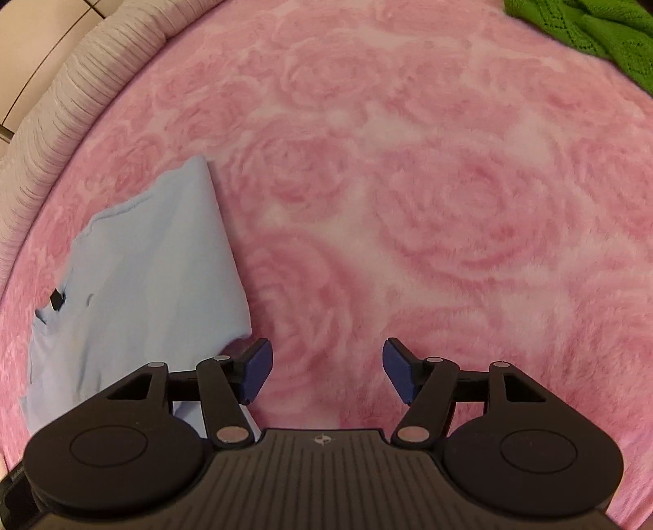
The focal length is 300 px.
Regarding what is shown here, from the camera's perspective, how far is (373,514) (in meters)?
0.039

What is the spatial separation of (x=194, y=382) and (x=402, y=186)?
0.544 ft

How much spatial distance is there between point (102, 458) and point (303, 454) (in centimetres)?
4.4

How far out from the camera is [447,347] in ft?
0.523

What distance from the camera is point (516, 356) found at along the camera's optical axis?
0.146 metres

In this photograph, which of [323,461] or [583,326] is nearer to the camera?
[323,461]

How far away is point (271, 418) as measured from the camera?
0.585 ft

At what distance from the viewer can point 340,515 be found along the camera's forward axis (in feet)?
0.127

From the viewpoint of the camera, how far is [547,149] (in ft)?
0.524

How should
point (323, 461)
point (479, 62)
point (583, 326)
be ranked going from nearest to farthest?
point (323, 461), point (583, 326), point (479, 62)

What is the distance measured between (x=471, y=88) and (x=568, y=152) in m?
0.090

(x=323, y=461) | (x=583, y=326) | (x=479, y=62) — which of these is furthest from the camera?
(x=479, y=62)

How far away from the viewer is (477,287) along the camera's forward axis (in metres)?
0.161

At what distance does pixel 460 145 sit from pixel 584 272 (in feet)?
0.390

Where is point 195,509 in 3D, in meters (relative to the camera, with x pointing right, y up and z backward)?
(-0.023, -0.040, -0.037)

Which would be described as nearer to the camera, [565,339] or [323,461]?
[323,461]

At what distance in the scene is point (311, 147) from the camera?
0.708 feet

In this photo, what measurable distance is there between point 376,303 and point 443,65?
0.207m

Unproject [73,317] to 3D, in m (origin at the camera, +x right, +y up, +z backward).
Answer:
(-0.298, -0.046, -0.257)

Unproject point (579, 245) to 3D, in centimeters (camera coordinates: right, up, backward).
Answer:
(15.9, 2.1, -14.4)

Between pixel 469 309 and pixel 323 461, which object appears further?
pixel 469 309

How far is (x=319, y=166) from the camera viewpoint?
21.0 centimetres

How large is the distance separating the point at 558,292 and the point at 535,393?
0.369 ft
